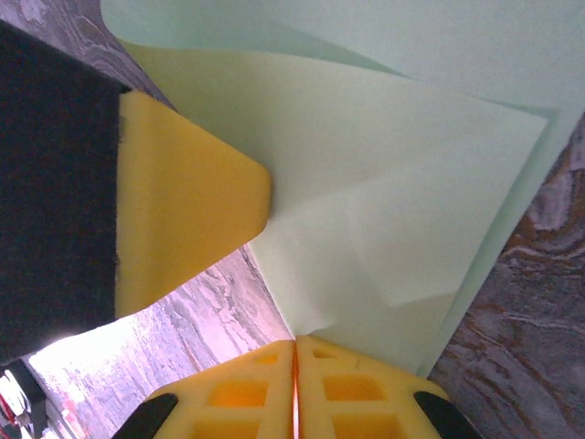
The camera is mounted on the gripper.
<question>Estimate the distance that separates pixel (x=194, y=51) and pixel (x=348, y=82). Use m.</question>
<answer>about 0.040 m</answer>
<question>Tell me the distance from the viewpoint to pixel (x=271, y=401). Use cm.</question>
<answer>about 6.2 cm</answer>
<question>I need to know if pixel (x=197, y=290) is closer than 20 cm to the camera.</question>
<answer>yes</answer>
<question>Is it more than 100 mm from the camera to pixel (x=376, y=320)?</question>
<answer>no</answer>
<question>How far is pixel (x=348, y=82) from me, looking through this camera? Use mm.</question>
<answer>about 68 mm</answer>
